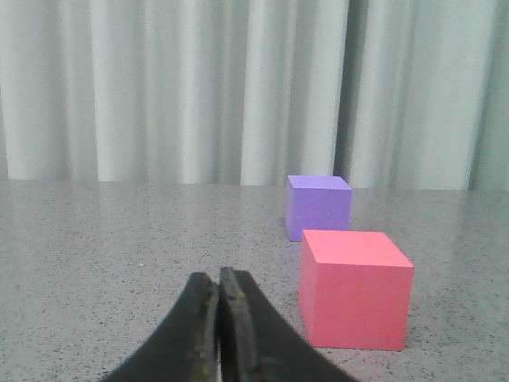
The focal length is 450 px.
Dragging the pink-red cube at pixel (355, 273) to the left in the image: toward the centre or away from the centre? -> toward the centre
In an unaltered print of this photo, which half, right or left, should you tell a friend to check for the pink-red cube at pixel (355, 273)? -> right
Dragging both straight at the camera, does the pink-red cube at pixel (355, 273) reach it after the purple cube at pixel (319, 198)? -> no
